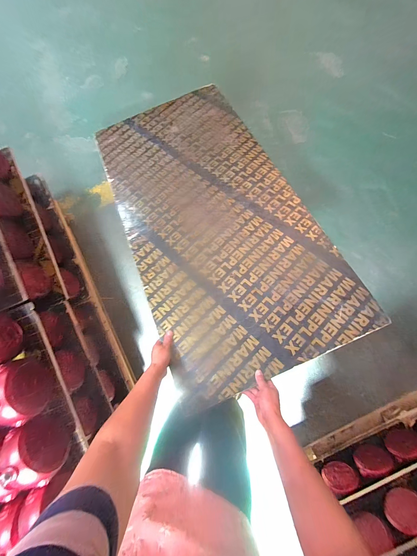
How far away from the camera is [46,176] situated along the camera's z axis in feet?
3.529

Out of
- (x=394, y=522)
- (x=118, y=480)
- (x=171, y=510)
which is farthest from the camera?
(x=394, y=522)

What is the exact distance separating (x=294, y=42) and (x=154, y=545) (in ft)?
6.204

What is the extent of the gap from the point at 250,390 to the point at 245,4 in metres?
1.723

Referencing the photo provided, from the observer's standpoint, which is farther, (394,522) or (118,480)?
(394,522)

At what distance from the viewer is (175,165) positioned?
0.856 metres

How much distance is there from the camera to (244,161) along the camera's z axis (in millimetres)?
818

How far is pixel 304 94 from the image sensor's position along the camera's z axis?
45.53 inches

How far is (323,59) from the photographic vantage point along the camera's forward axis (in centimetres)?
109.1

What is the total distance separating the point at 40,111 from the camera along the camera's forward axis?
109.7 centimetres

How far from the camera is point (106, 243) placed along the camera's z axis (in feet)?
3.555

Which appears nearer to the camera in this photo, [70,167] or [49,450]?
[49,450]

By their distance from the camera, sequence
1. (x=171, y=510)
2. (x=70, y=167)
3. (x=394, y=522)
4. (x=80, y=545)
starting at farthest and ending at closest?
(x=70, y=167) > (x=394, y=522) > (x=171, y=510) > (x=80, y=545)

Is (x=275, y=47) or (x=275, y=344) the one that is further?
(x=275, y=47)

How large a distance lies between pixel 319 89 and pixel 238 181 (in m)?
0.860

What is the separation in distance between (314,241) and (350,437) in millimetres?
989

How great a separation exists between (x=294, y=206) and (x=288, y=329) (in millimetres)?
410

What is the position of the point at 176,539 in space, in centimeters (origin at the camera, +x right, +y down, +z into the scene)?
(-6.1, 50.1, 41.6)

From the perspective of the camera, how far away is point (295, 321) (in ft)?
1.993

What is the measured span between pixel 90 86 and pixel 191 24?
24.68 inches

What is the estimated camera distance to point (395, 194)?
1.088 m

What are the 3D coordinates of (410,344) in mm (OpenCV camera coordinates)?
(1059, 346, 1137)

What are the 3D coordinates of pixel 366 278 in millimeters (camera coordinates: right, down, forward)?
(833, 1, 1146)
